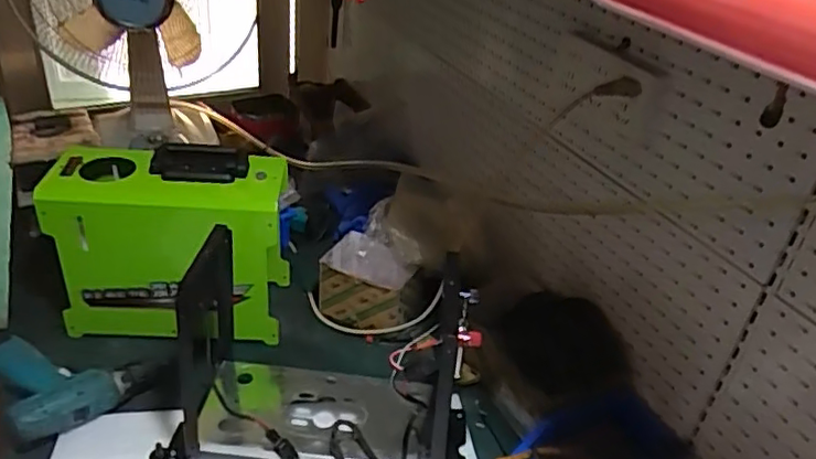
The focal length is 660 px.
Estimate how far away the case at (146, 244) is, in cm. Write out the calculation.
Edge pixels: (37, 225), (278, 225)
Real span ≈ 34.0 cm
Span in the image = 278 − 37 = 241 px
Distance = focal length × real span ÷ span in the image = 660 × 34.0 ÷ 241 = 93.1 cm
